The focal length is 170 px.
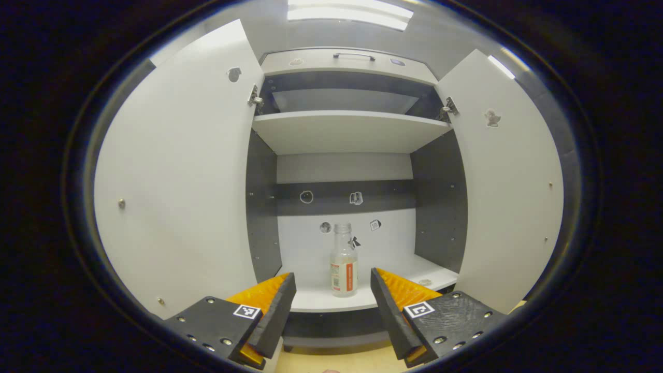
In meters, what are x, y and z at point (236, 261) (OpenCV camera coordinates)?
(-0.150, 0.130, 0.208)

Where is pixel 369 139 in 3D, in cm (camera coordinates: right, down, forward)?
(11.0, -16.4, 45.5)

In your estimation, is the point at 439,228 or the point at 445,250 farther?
the point at 439,228

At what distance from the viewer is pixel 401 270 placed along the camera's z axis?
43.6cm

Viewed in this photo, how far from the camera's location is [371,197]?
569mm

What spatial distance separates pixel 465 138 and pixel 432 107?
0.178 metres

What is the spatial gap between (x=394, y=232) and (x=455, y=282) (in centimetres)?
31.7

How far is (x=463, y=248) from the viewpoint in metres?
0.293

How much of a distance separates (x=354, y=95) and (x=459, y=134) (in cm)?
33.6

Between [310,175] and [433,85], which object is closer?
[433,85]

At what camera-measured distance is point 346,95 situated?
442mm

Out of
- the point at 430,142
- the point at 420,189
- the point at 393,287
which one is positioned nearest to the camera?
the point at 393,287

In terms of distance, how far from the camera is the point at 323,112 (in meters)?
0.317

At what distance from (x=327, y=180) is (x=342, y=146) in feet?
0.462

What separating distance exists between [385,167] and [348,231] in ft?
1.155

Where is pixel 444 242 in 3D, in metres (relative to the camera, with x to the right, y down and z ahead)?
(0.335, 0.180, 0.382)

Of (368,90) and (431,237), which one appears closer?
(368,90)

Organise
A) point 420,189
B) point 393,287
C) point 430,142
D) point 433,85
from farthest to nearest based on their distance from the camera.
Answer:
point 420,189 > point 430,142 > point 433,85 > point 393,287

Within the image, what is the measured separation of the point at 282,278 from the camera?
13.6cm

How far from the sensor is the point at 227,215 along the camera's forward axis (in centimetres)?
20.8

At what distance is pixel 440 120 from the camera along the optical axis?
358mm

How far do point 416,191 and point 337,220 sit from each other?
32.1 centimetres

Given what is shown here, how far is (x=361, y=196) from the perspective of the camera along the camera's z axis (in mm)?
568
